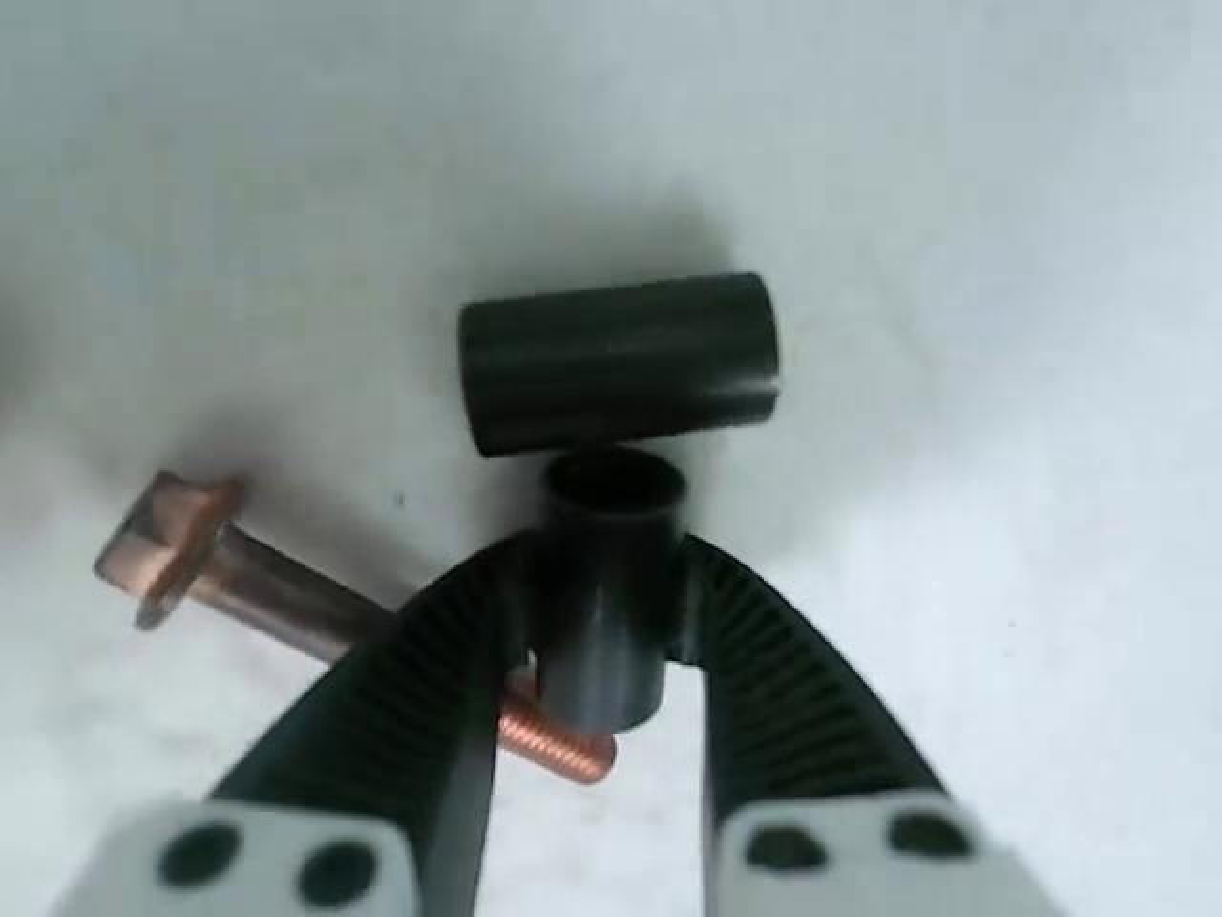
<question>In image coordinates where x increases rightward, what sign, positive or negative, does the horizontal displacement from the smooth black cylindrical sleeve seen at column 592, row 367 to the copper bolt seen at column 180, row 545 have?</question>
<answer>negative</answer>
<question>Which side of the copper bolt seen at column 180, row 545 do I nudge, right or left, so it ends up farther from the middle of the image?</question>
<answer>right</answer>
